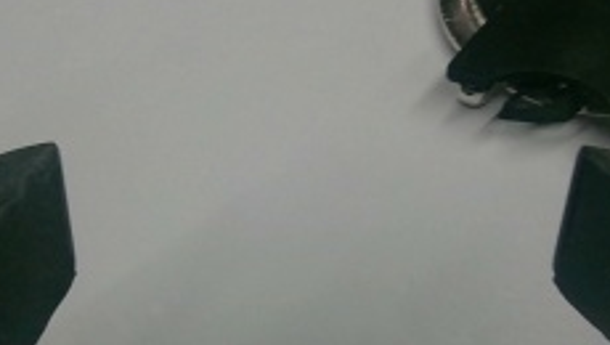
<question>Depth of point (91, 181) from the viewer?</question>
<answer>193 millimeters</answer>
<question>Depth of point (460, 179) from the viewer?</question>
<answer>187 millimeters</answer>
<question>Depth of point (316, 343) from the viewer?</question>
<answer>151 millimeters</answer>
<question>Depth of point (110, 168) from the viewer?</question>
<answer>197 millimeters</answer>
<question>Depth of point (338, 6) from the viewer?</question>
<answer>255 millimeters</answer>
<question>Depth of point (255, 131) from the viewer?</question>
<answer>206 millimeters</answer>
